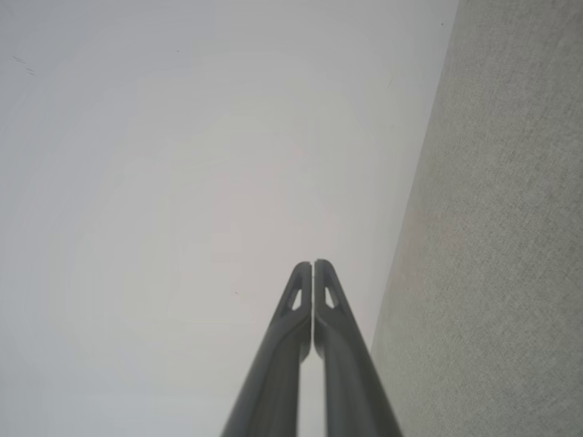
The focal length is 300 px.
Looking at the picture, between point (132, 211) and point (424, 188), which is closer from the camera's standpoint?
point (424, 188)

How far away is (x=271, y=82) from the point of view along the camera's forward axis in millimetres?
482

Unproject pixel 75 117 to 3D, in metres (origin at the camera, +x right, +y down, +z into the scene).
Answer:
(-0.350, -0.164, 0.494)

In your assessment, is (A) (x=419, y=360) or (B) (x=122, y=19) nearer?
(A) (x=419, y=360)

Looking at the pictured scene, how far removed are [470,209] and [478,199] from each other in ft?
0.041

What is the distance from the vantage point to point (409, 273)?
15.13 inches

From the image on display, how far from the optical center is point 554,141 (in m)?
0.154

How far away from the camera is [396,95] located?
1.610 ft

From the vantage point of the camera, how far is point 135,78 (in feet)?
1.551

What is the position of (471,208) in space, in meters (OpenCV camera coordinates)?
(0.145, -0.008, 0.234)

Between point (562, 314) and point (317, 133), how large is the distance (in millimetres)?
430

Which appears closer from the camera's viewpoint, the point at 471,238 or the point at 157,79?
the point at 471,238

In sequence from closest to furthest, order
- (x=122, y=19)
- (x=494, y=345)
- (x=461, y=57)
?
(x=494, y=345) < (x=461, y=57) < (x=122, y=19)

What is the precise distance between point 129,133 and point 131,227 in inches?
7.11

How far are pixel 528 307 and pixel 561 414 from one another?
0.184ft

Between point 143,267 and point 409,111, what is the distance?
1.932ft

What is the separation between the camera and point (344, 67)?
0.473 metres

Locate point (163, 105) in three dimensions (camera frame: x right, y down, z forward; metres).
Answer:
(-0.207, -0.183, 0.492)

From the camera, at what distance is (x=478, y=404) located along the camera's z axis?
0.216 m

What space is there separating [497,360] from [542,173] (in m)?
0.127

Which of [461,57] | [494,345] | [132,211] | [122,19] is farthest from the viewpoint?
[132,211]

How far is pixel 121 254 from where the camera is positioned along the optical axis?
60.9 cm

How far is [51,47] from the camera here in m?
0.449
